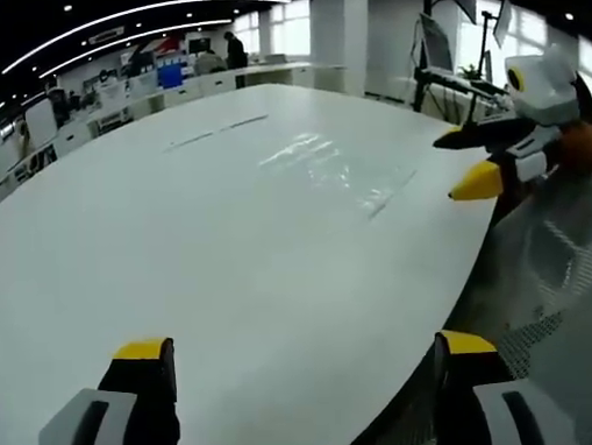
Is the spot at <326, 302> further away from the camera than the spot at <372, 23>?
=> no
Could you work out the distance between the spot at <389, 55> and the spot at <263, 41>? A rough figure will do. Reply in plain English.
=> Looks like 3.3 m.
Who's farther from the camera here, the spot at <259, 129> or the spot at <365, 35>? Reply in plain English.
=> The spot at <365, 35> is more distant.
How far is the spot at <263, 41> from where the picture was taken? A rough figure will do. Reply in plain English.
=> Roughly 5.1 m from the viewpoint.
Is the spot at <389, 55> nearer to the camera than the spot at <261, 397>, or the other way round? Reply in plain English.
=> The spot at <261, 397> is closer to the camera.
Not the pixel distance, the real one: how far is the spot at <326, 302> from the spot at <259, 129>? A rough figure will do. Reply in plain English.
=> They're about 0.5 m apart.
